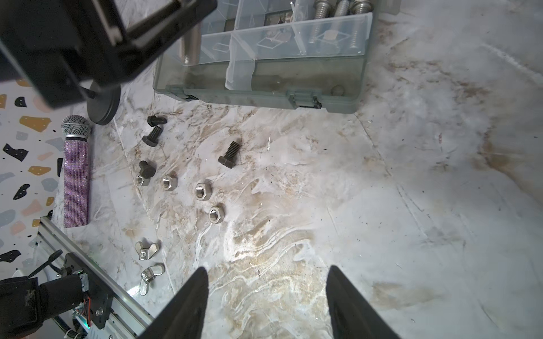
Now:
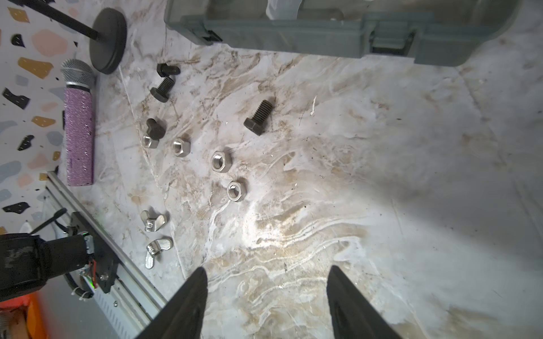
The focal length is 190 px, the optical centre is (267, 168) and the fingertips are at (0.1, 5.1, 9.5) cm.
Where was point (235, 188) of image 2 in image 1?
[215, 212]
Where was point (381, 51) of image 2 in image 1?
[304, 106]
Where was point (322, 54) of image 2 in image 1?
[270, 107]
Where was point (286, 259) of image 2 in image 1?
[259, 266]
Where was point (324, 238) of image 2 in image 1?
[285, 243]
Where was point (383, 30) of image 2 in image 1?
[298, 98]
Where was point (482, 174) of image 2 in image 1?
[378, 183]
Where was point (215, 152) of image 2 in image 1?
[198, 184]
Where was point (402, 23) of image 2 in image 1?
[307, 94]
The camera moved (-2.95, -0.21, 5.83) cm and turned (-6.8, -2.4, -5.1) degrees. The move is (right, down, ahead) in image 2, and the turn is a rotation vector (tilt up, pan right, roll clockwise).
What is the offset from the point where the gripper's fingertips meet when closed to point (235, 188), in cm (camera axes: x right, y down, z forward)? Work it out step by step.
Match in image 1: (215, 212)
Lens distortion: small
Without the rotation = (215, 212) rotated by (6.8, 2.4, 5.1) degrees = (222, 184)
Shift in x = 222 − 235 = -13 px
Pixels from centre = 222 − 267 = -45 px
Depth = (focal length × move right − pixels from centre × move ahead) ÷ shift = (190 × (-2.95) − (-45) × 5.83) ÷ (-13) = (-560.5 − (-262.35)) ÷ (-13) = -298.15 ÷ (-13) = 22.9 cm
Right of the camera = (x − centre x) × depth ÷ focal length = (235 − 267) × 22.9 ÷ 190 = -3.9 cm
Down from the camera = (y − centre y) × depth ÷ focal length = (188 − 168) × 22.9 ÷ 190 = 2.4 cm
Offset = (right, down, depth) − fingertips = (-3.9, 2.4, 22.9) − (0.1, 5.1, 9.5) = (-4.0, -2.7, 13.4) cm
Between the fingers? no
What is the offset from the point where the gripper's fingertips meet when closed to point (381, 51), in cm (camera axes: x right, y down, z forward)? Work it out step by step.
Match in image 1: (304, 106)
Lens distortion: small
Without the rotation = (304, 106) rotated by (6.8, 2.4, 5.1) degrees = (321, 83)
Shift in x = 321 − 381 = -60 px
Pixels from centre = 321 − 267 = 54 px
Depth = (focal length × move right − pixels from centre × move ahead) ÷ shift = (190 × (-2.95) − 54 × 5.83) ÷ (-60) = (-560.5 − 314.82) ÷ (-60) = -875.32 ÷ (-60) = 14.6 cm
Right of the camera ≈ 8.8 cm
Down from the camera ≈ -8.3 cm
Offset = (right, down, depth) − fingertips = (8.8, -8.3, 14.6) − (0.1, 5.1, 9.5) = (8.7, -13.4, 5.1) cm
Between the fingers? no
